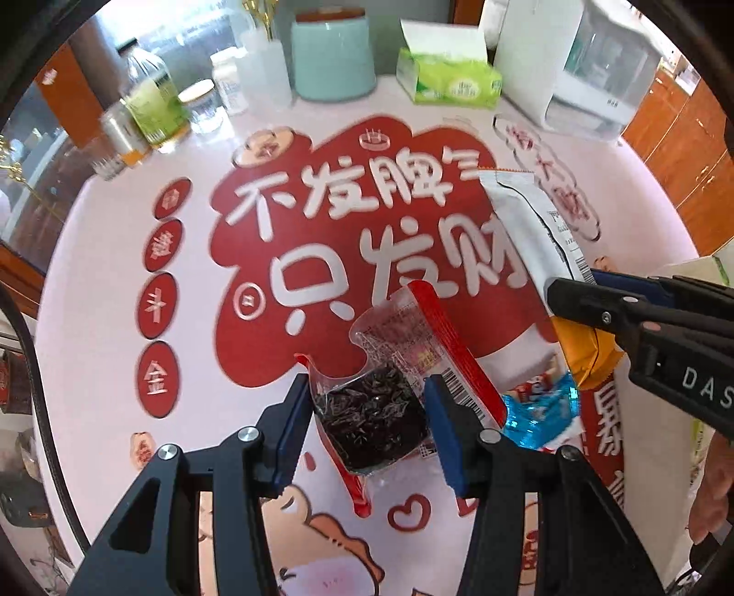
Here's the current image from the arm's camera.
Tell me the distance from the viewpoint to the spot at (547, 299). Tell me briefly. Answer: Looks like 4.7 inches.
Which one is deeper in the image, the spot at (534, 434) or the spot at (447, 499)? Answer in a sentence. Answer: It's the spot at (447, 499).
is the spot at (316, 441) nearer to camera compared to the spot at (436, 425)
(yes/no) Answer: no
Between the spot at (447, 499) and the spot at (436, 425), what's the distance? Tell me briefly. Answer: About 4.4 inches, straight-line.
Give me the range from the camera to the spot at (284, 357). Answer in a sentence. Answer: The spot at (284, 357) sits about 7.4 inches away.
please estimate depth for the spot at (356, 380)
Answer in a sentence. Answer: It's 4.1 inches away.
